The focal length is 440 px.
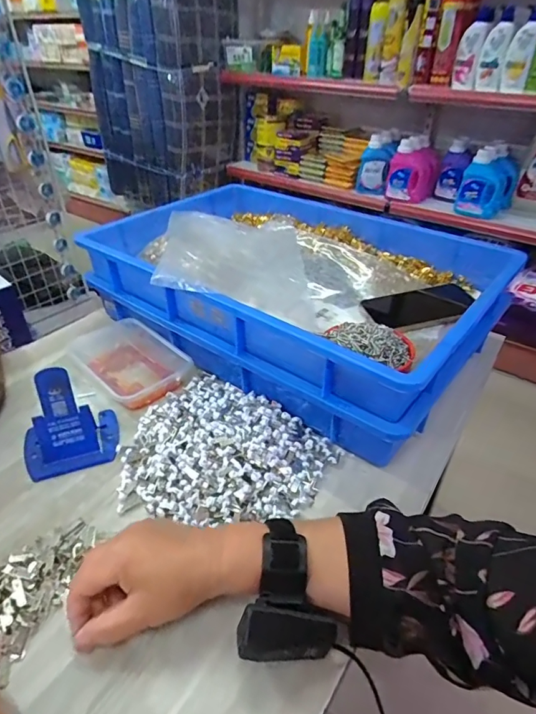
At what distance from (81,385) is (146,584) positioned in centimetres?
34.9

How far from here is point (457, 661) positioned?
12.80 inches

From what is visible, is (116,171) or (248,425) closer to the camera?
(248,425)

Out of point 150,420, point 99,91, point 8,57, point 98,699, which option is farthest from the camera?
point 99,91

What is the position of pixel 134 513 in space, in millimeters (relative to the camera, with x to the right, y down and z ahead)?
(-132, 155, 440)

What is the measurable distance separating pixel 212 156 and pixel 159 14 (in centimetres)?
61.9

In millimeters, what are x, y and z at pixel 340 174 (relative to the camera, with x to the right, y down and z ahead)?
(299, -751, 1826)

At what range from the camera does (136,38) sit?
1886mm

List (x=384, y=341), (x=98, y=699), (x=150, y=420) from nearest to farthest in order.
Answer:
1. (x=98, y=699)
2. (x=384, y=341)
3. (x=150, y=420)

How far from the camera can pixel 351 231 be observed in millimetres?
733

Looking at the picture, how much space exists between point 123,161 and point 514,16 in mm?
1813

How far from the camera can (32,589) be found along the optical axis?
1.236 feet

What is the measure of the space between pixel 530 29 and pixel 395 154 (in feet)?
2.119

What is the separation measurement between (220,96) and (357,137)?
0.748 metres

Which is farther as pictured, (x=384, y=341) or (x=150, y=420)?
(x=150, y=420)

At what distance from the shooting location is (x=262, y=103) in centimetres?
218.7

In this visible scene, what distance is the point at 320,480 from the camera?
0.475 m

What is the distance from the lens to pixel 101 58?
203.0 cm

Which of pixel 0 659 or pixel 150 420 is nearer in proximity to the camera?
pixel 0 659

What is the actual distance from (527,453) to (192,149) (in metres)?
1.877

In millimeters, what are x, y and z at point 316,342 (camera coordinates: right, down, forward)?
(48, -14, 439)

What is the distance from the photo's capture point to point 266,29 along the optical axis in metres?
2.076

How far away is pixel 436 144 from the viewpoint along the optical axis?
1.756 m
